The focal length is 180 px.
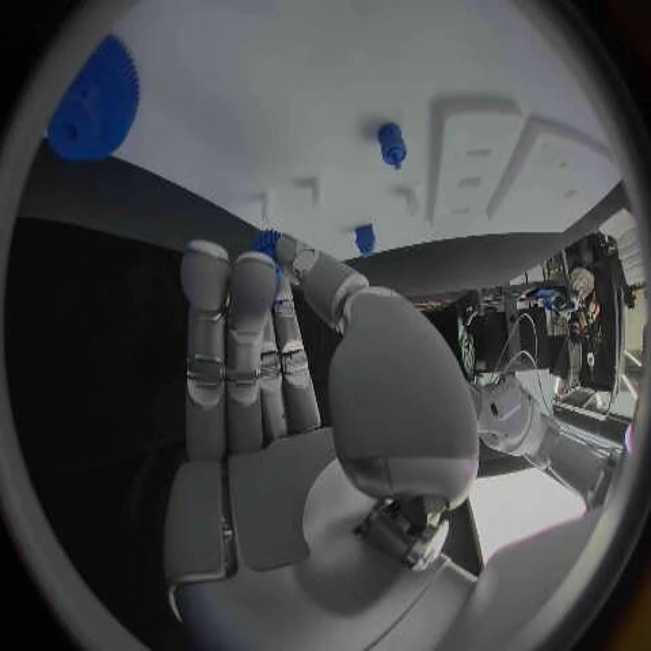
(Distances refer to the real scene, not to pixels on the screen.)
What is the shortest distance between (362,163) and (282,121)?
56 mm

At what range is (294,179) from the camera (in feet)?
0.37

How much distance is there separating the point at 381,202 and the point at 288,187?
0.262 ft

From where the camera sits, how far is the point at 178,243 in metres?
0.17

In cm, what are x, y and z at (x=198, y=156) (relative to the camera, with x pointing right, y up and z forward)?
(-7.4, 8.2, 7.8)

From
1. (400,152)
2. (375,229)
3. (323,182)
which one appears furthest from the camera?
(375,229)

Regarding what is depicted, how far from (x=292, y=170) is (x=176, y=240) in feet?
0.53

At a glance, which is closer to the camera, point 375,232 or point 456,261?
point 375,232

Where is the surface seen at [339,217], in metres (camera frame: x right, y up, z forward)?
(0.018, 0.082, 0.163)

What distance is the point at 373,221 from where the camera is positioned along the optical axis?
17.0cm

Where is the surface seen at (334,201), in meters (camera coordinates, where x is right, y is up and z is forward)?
(0.012, 0.083, 0.140)

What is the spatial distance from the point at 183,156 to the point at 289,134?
0.218 feet

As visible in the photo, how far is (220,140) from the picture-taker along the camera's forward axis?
0.240ft

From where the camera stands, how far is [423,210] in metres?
0.15

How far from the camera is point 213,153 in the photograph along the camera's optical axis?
80mm

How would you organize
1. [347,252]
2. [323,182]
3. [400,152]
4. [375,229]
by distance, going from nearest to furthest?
[400,152] → [323,182] → [375,229] → [347,252]

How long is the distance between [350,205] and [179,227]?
0.563 ft

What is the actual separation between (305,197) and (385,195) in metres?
0.07

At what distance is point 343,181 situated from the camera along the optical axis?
0.386ft

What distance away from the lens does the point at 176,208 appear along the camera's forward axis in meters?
0.12

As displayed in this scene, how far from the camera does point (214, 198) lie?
0.12 metres

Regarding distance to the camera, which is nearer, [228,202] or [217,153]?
[217,153]

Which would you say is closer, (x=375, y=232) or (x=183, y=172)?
(x=183, y=172)
